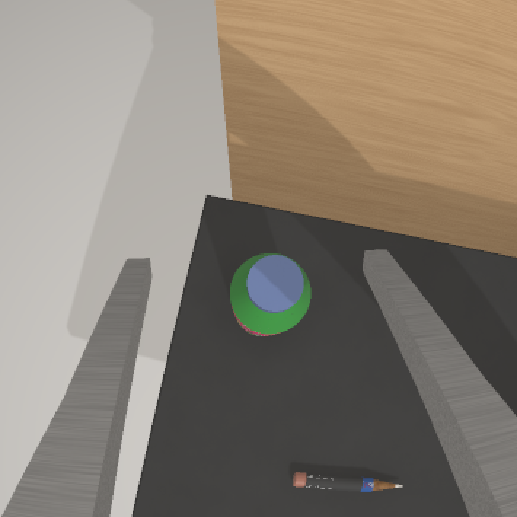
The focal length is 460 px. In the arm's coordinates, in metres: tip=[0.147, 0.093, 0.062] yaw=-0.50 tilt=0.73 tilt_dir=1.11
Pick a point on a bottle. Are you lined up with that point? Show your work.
Bottle: pixel (270, 294)
Where the gripper would land if lowered straight down: (251, 304)
Gap right in the picture ≈ 0.009 m
Gap up in the picture ≈ 0.003 m
Picture right, in the arm's axes = (cos(yaw), sin(yaw)) = (cos(-0.50), sin(-0.50)) = (0.878, -0.479)
Picture up, in the arm's axes = (-sin(yaw), cos(yaw)) = (0.479, 0.878)
Move = gap right × picture right + gap up × picture up = 0.009 × (0.878, -0.479) + 0.003 × (0.479, 0.878) = (0.009, -0.002) m
Goal = tip + move = (0.147, 0.093) + (0.009, -0.002) = (0.156, 0.091) m
Distance to move = √(0.009² + (-0.002)²) = 0.009 m
Lined up (within 0.02 m)? 0.009 < 0.02, so yes
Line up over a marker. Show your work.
Marker: pixel (340, 482)
Where the gripper would land if lowered straight down: (251, 304)
Gap right in the picture ≈ 0.069 m
Gap up in the picture ≈ -0.147 m
Picture right, in the arm's axes = (cos(yaw), sin(yaw)) = (cos(-0.50), sin(-0.50)) = (0.878, -0.479)
Picture up, in the arm's axes = (-sin(yaw), cos(yaw)) = (0.479, 0.878)
Move = gap right × picture right + gap up × picture up = 0.069 × (0.878, -0.479) + (-0.147) × (0.479, 0.878) = (-0.010, -0.162) m
Goal = tip + move = (0.147, 0.093) + (-0.010, -0.162) = (0.137, -0.069) m
Distance to move = √((-0.010)² + (-0.162)²) = 0.162 m
Lined up to begin with (within 0.02 m)? 0.162 ≥ 0.02, so no
